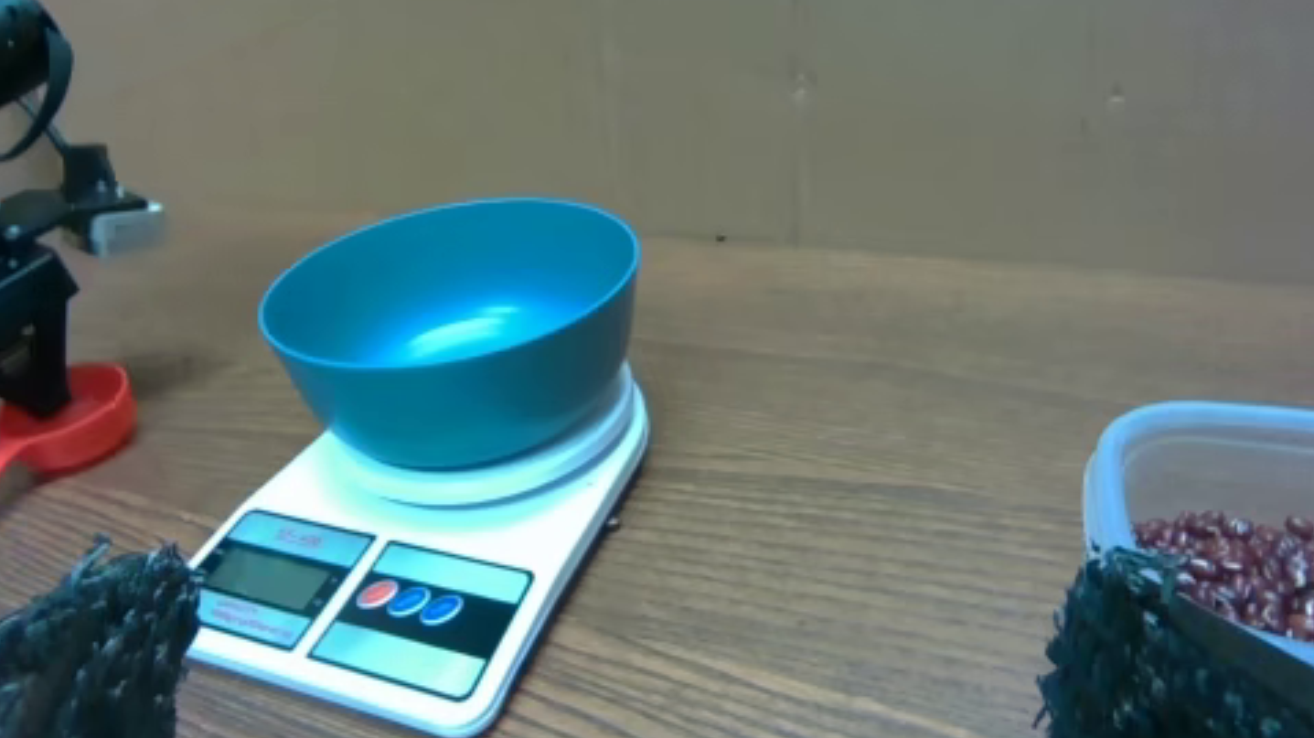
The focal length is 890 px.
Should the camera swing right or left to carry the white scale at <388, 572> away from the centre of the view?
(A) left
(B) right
(B)
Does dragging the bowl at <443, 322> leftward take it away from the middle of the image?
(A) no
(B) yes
(B)
